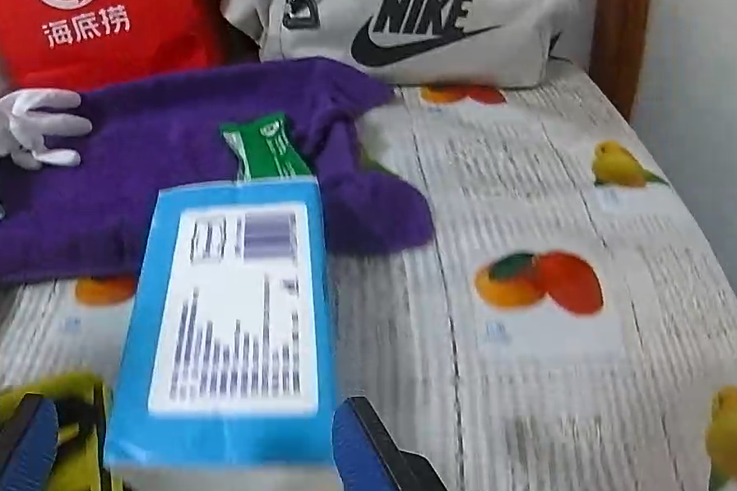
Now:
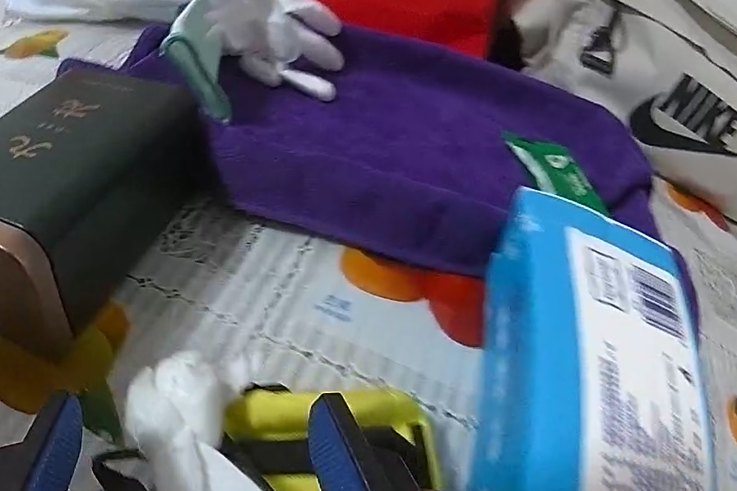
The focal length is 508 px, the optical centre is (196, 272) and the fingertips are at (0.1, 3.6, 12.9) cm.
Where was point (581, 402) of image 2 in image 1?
[158, 341]
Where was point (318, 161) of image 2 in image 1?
[34, 236]
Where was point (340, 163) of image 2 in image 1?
[47, 231]
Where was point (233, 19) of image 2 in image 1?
out of view
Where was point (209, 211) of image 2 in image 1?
out of view
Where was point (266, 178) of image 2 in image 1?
[10, 259]
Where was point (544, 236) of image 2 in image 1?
[160, 229]
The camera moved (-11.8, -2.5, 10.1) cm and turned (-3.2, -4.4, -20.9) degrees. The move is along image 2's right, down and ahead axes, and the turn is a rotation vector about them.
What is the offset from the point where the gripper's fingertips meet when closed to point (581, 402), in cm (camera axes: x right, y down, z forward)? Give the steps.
In image 1: (158, 341)
Lens distortion: too large to triangulate
Depth ~ 11.2 cm
Right of the camera ~ 11.1 cm
Down from the camera ~ 3.8 cm
Offset = (right, down, depth) - fingertips = (11.1, 3.8, 11.2) - (0.1, 3.6, 12.9) = (11.0, 0.2, -1.7) cm
Between the fingers? no
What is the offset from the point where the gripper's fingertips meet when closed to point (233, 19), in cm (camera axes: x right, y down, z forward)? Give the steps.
In image 1: out of view, so can't triangulate
Depth ~ 30.0 cm
Right of the camera ~ 2.4 cm
Down from the camera ~ -16.5 cm
Offset = (right, down, depth) - fingertips = (2.4, -16.5, 30.0) - (0.1, 3.6, 12.9) = (2.3, -20.1, 17.1) cm
Between the fingers? no
